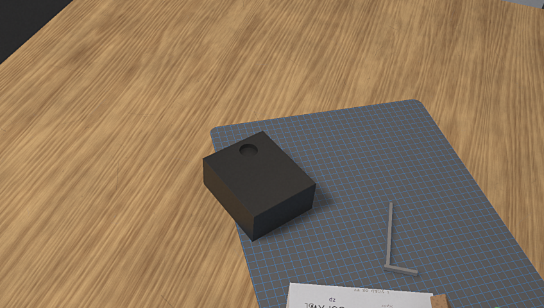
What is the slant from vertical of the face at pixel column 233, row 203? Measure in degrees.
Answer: 0 degrees
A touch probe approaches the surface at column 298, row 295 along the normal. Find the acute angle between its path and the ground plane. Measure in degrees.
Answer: 90 degrees
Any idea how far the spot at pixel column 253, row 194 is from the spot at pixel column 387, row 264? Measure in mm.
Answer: 143 millimetres
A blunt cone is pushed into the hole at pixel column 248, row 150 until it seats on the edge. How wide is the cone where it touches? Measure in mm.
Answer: 19 millimetres
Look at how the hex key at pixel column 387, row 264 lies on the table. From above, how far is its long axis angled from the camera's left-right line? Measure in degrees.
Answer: 79 degrees
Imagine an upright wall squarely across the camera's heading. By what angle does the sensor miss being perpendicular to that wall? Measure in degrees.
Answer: 44 degrees
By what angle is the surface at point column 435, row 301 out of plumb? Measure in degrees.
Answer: 61 degrees
